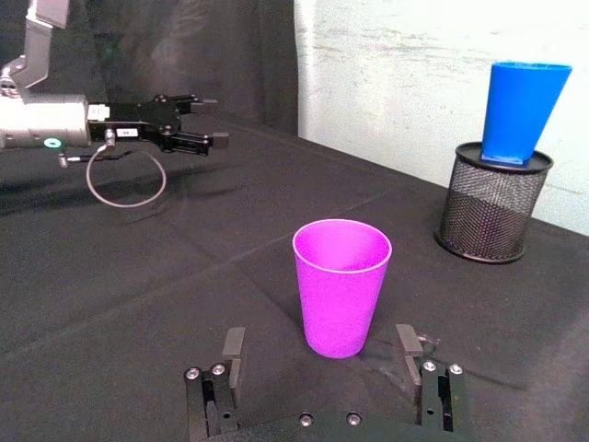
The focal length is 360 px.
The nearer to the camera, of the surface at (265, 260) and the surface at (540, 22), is the surface at (265, 260).
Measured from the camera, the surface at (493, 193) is 32.4 centimetres away.
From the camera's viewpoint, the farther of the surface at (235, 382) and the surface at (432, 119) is the surface at (432, 119).
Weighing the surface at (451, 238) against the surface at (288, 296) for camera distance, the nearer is the surface at (288, 296).
